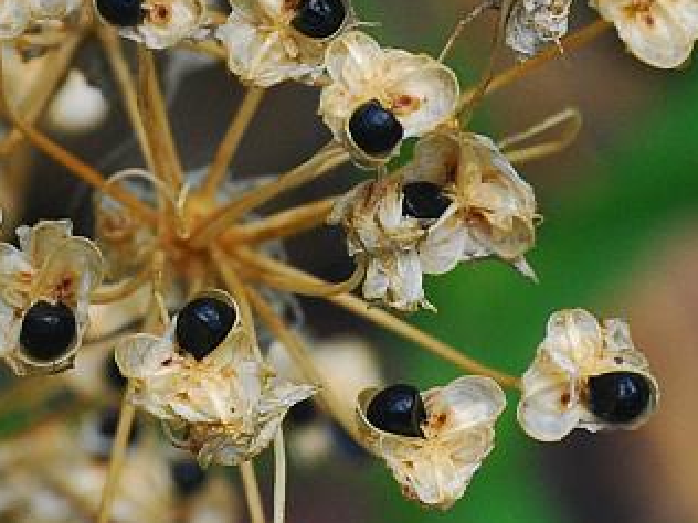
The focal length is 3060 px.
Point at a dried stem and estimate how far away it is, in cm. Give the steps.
Position in the image: (422, 340)
Endpoints: (336, 296), (520, 387)
Size in the image = sqrt((520 - 336)**2 + (387 - 296)**2) = 205 px
Real size ~ 1.1 cm
Distance from the camera = focal length * real size / size in the image = 3060 * 1.1 / 205 = 16.4 cm
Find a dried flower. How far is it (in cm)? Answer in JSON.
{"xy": [210, 389], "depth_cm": 15.6}
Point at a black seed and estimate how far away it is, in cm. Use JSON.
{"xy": [47, 329], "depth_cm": 15.8}
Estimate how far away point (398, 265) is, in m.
0.157
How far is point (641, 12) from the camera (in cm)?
16.2
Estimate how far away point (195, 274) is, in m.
0.171
